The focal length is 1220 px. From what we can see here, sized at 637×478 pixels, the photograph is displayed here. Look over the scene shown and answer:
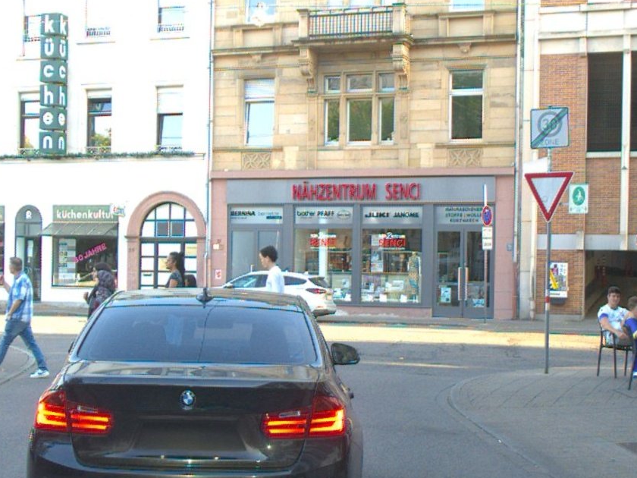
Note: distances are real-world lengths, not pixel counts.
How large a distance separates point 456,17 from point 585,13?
13.3ft

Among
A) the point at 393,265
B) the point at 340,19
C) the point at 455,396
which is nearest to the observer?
the point at 455,396

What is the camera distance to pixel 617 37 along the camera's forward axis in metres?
38.2

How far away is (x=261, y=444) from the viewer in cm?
575

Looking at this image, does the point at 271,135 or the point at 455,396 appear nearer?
the point at 455,396

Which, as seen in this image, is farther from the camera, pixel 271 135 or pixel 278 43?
pixel 271 135

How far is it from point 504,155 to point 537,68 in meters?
2.76

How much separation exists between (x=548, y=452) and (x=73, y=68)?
1413 inches

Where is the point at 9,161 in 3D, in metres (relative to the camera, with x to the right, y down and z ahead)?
(-11.45, -2.73, 45.19)

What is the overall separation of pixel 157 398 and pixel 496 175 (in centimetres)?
3413

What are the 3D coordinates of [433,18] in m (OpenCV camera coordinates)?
(3.74, -6.84, 40.18)

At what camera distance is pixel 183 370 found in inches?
231

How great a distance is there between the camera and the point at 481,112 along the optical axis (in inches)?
1854

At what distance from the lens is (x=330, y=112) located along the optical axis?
4484cm

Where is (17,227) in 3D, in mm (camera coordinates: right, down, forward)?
(-11155, -401, 45114)

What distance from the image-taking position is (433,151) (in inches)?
1574

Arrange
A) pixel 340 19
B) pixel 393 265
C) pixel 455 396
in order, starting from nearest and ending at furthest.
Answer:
pixel 455 396 < pixel 340 19 < pixel 393 265

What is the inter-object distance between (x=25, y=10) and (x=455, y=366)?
29.8m

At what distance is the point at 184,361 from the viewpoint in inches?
233

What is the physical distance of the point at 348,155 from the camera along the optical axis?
40934 millimetres

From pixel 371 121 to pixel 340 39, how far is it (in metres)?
7.19

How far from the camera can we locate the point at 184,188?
141 feet

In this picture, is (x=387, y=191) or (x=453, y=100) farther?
(x=453, y=100)
